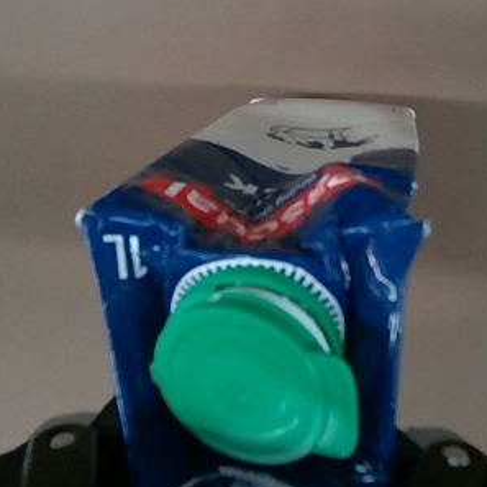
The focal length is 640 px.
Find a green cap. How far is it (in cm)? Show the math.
Position in the image: (250, 373)
Edge pixels: (243, 257), (261, 463)
Size in pixels = sqrt((261 - 243)^2 + (463 - 257)^2) = 207 px
True size: about 3.3 cm
Distance = focal length * true size / size in pixels = 640 * 3.3 / 207 = 10.2 cm
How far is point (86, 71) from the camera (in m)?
0.33
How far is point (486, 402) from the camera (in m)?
0.39
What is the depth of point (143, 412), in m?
0.11
